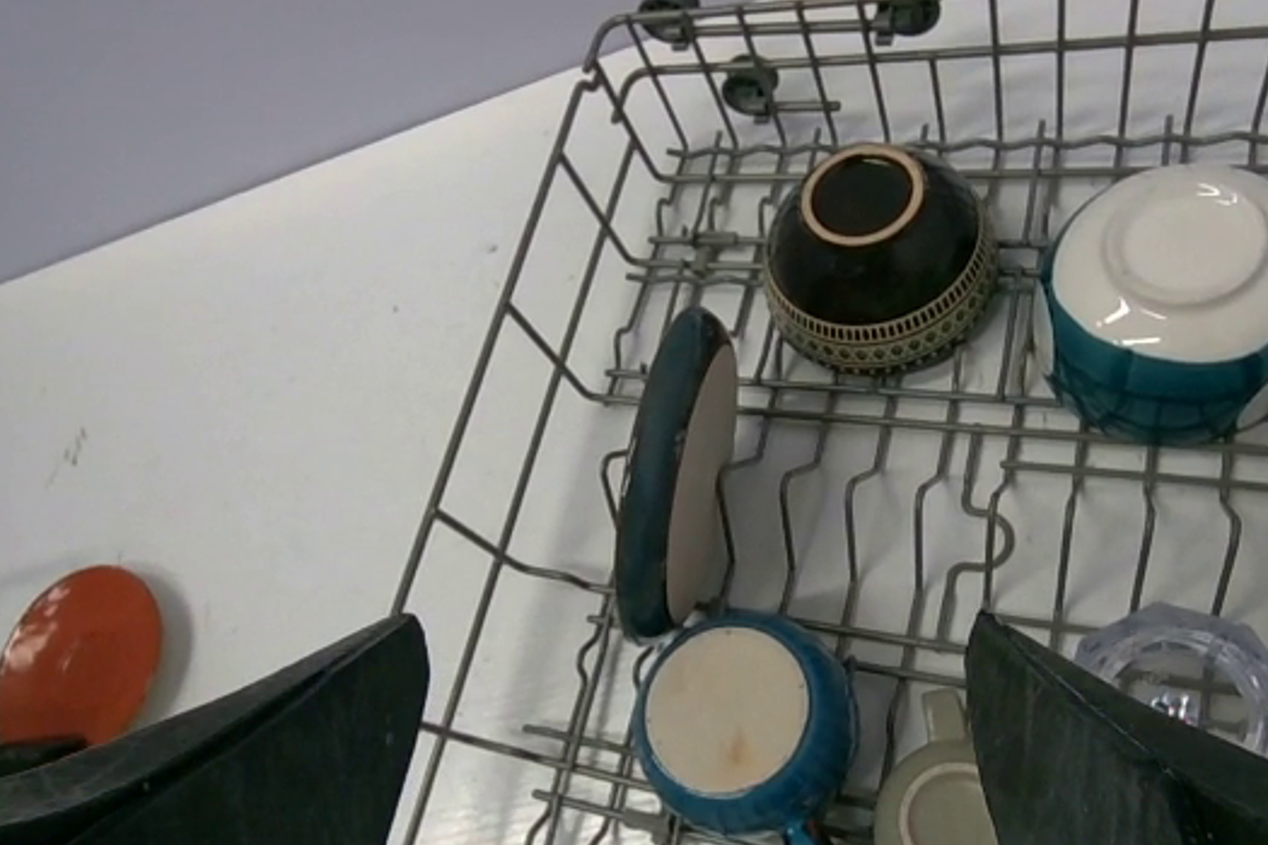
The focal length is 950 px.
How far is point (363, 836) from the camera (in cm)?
12.5
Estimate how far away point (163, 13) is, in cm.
53.8
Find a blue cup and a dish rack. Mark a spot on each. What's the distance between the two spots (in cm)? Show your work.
Blue cup: at (745, 711), depth ≈ 34.5 cm
Dish rack: at (902, 505), depth ≈ 43.3 cm
Offset across the image ≈ 10.6 cm
Depth offset = 43.3 − 34.5 = 8.8 cm
Total distance = √(offset across the image² + depth offset²) = √(10.6² + 8.8²) = 13.8 cm
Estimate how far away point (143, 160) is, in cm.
62.9
